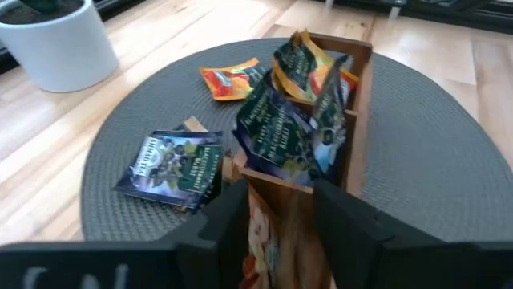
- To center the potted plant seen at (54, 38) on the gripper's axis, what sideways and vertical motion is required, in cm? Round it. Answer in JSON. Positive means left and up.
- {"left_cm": 21, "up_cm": 7}
